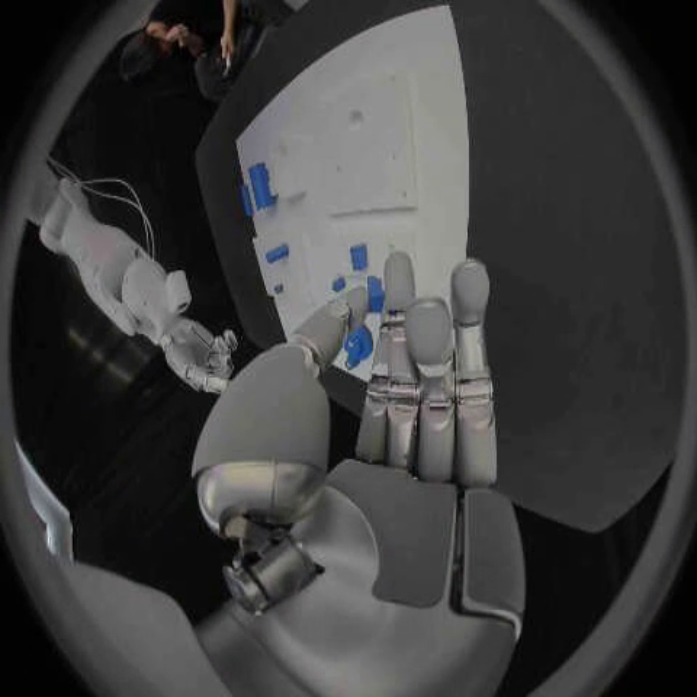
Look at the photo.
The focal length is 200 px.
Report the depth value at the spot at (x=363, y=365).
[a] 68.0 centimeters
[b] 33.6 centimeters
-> [b] 33.6 centimeters
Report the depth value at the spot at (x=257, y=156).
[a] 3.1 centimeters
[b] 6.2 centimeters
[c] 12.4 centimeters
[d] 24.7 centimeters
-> [d] 24.7 centimeters
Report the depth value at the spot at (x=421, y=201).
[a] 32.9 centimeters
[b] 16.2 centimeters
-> [b] 16.2 centimeters
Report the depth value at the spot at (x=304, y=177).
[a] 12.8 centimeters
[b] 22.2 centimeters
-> [b] 22.2 centimeters
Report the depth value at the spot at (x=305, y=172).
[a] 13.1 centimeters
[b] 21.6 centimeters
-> [b] 21.6 centimeters
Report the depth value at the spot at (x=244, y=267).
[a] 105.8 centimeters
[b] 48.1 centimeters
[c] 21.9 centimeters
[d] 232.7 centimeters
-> [b] 48.1 centimeters
